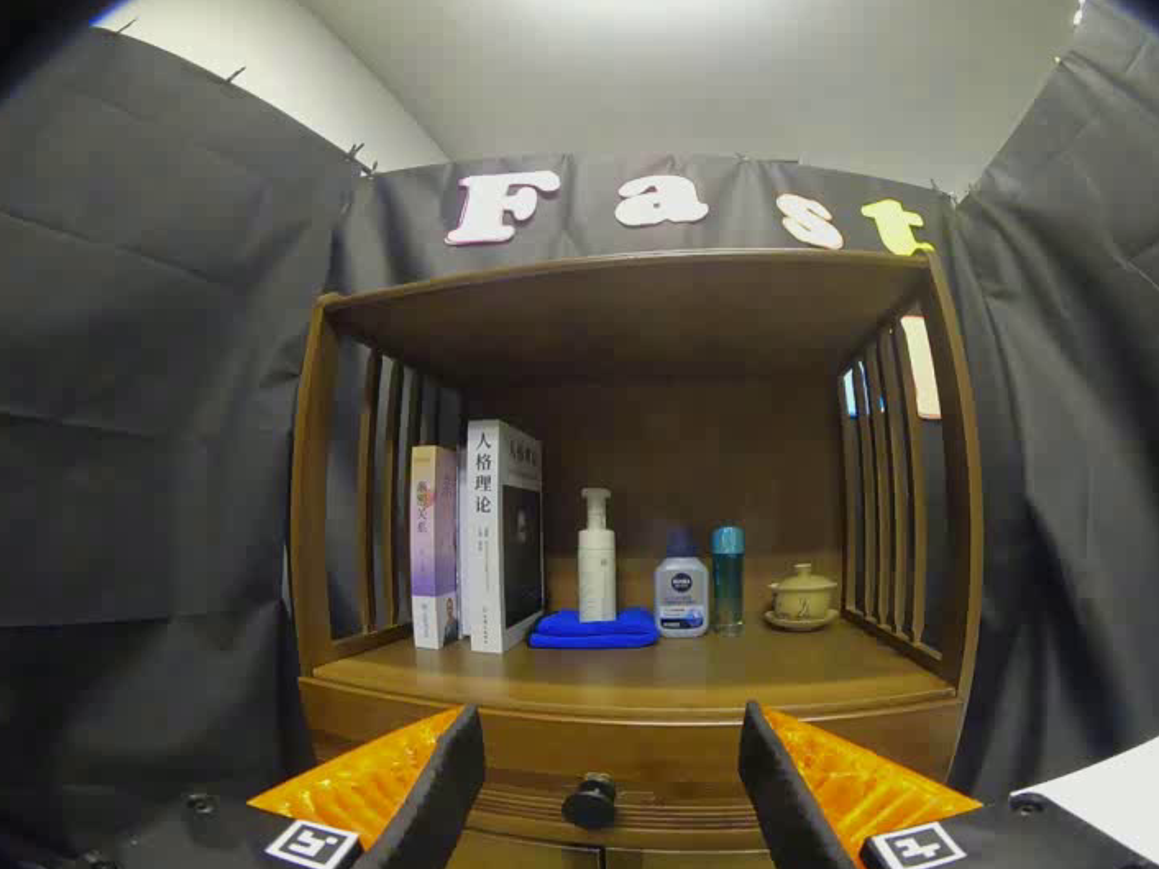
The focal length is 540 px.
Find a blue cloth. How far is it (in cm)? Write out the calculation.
Pixel: (632, 629)
Opposite edges: (535, 628), (657, 628)
Apparent span = 657 - 535 = 122 px
Physical span ≈ 12.9 cm
Depth = focal length * physical span / apparent span = 540 * 12.9 / 122 = 57.1 cm
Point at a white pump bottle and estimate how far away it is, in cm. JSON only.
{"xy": [595, 539], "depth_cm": 61.6}
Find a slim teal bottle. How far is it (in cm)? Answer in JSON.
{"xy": [726, 542], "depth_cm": 60.6}
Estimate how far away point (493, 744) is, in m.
0.359
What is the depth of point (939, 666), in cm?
36.9
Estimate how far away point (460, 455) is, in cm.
57.4
